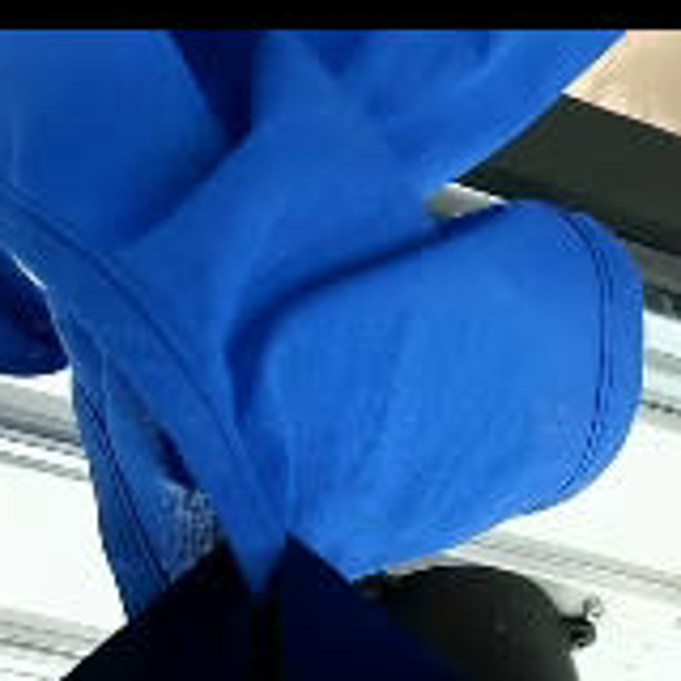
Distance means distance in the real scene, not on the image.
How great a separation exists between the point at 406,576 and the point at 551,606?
6.8 cm

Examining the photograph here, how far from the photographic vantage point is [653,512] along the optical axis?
1.442ft

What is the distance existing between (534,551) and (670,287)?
0.442 feet

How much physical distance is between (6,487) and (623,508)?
0.891 ft

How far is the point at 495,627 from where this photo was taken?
41.4 centimetres

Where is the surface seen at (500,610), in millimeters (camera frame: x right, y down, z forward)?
(70, 118, 424)

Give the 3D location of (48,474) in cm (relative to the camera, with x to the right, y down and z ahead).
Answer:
(-12.6, 5.7, 41.0)

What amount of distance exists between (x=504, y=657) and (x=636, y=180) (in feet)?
0.632

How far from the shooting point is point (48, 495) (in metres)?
0.417

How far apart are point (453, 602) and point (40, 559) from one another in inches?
7.53

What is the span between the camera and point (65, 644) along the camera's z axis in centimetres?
47.6

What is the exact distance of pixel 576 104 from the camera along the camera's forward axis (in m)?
0.337

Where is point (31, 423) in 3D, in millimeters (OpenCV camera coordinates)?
(-128, 34, 397)

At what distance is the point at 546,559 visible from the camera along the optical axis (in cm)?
44.4

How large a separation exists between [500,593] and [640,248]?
16.2 centimetres

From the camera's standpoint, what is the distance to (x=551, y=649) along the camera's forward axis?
41.8 cm

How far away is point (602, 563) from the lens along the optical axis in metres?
0.454

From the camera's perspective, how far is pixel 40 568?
445 millimetres
